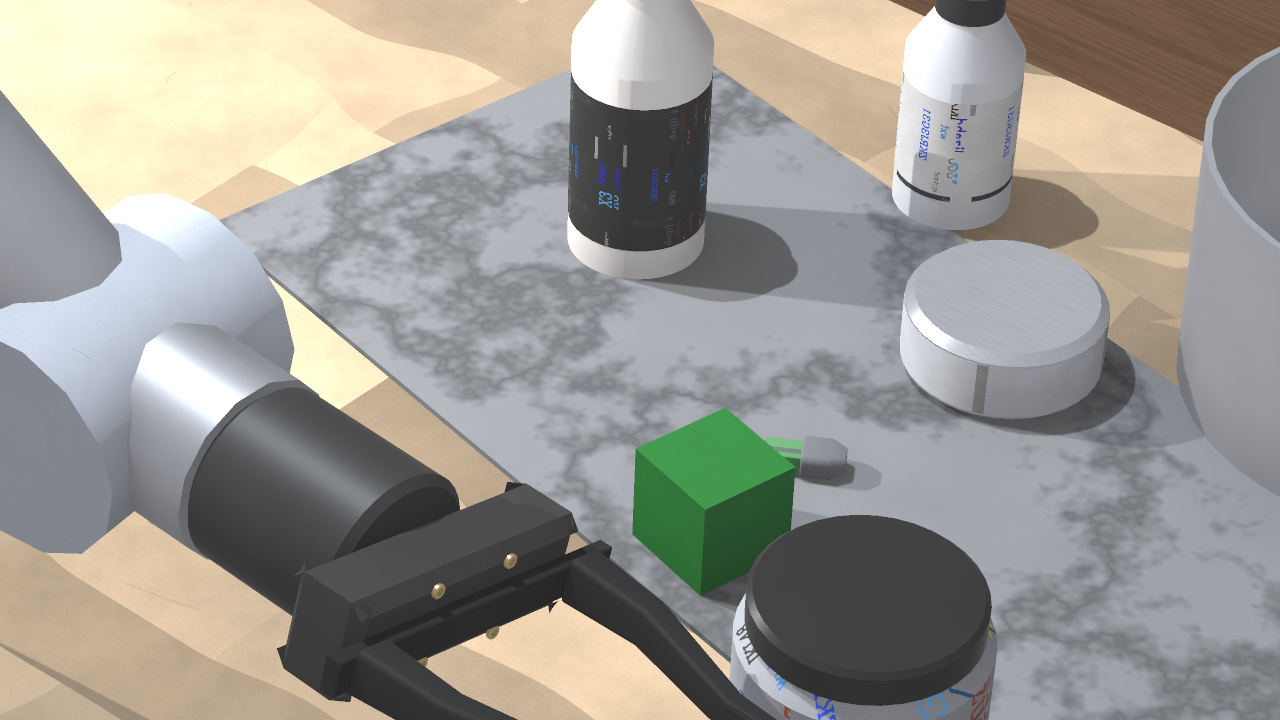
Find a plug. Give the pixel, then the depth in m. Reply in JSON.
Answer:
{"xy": [813, 456], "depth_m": 1.446}

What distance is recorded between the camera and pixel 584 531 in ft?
4.668

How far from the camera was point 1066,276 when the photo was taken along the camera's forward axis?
4.938ft

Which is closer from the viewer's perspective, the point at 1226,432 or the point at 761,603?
the point at 761,603

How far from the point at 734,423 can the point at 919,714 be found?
25.8 cm

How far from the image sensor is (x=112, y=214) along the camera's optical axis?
3.975 feet

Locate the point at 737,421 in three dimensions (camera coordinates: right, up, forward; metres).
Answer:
(0.038, -0.024, 1.410)

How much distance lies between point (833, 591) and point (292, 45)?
0.591m

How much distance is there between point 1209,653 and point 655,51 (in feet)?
1.103

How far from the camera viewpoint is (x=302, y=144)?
1.628m

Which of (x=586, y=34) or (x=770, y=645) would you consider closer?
(x=770, y=645)

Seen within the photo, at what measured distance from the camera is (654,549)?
1412 mm

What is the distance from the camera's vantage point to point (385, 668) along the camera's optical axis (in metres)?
1.071

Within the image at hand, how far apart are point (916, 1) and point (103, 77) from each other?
1.894 metres

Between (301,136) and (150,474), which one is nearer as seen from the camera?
(150,474)

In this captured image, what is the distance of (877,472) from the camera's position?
1457mm

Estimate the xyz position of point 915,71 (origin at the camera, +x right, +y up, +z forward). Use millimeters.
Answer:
(118, 124, 1550)

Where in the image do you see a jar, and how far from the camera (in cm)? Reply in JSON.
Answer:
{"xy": [865, 625], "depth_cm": 117.9}

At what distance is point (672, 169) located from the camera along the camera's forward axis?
4.988 ft
